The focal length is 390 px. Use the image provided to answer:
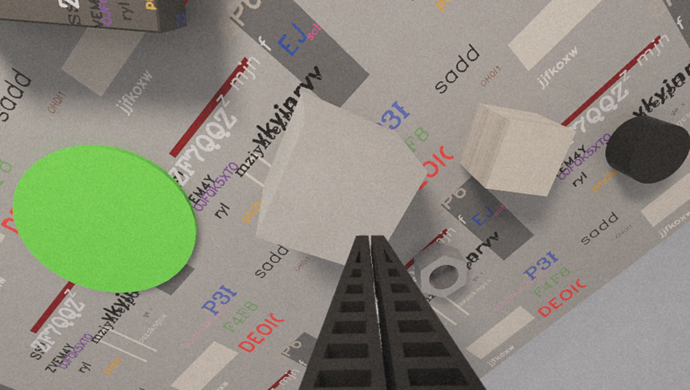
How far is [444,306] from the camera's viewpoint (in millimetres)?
305

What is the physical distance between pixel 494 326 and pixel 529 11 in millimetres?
233

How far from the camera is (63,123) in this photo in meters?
0.213

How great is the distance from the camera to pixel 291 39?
208 millimetres

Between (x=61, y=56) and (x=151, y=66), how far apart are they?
43 mm

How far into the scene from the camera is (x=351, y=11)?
206 mm

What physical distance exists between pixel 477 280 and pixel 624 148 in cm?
13.0

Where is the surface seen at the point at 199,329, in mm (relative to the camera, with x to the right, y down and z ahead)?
(-105, 98, 287)

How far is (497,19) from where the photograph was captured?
21.6 centimetres

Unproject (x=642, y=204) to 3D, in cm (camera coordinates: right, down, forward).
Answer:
(21.4, 0.7, 28.4)

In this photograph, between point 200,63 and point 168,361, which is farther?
point 168,361

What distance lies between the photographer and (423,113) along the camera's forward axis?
0.770 feet

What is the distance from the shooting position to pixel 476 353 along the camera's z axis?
1.094 ft

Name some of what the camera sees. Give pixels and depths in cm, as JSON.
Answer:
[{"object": "cube", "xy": [335, 182], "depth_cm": 18.0}, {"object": "nut", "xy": [444, 278], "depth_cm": 28.3}, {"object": "cap", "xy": [648, 149], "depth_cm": 23.9}, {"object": "coaster", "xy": [105, 218], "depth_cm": 23.6}]

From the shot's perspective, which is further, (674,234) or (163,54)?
(674,234)

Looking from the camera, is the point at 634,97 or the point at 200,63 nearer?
the point at 200,63

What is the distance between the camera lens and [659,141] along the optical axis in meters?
0.238

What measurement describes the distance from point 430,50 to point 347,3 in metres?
0.052
